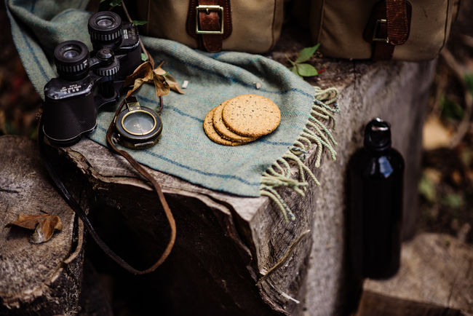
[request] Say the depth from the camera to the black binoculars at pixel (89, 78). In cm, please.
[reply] Somewhere near 79.4 centimetres.
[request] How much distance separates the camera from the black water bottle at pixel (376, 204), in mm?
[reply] Roughly 962 millimetres.
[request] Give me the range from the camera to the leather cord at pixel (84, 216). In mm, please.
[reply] About 816 millimetres from the camera.
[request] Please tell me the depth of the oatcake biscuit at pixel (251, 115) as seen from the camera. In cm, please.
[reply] Maybe 82.1 centimetres.
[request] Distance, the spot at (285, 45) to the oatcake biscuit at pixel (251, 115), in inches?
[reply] 8.0 inches or so.
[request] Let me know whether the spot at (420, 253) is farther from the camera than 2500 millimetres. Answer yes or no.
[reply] No.
